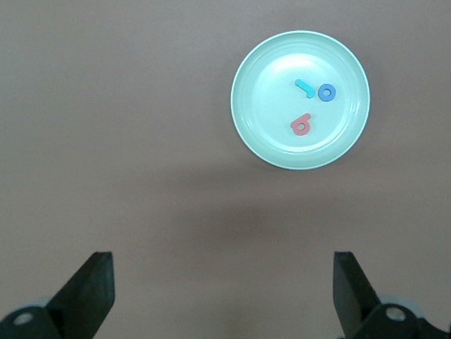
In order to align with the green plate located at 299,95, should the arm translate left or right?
My answer: right.
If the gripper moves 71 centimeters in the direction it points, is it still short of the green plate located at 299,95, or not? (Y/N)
N
